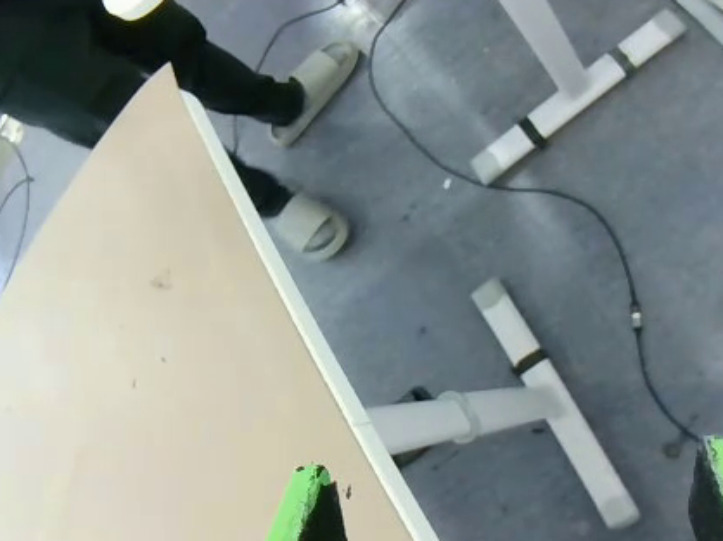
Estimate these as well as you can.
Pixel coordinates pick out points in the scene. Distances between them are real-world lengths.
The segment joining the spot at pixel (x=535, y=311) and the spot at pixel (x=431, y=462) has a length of 33.7 cm.
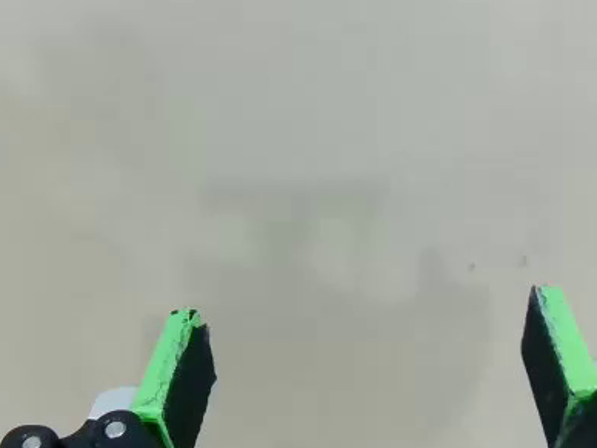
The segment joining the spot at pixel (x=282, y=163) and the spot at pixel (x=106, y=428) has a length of 16.8 cm.
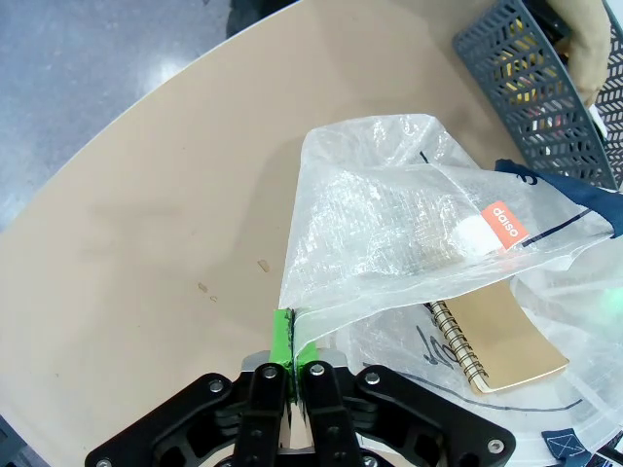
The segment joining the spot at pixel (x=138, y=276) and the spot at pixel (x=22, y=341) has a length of 16.2 cm.
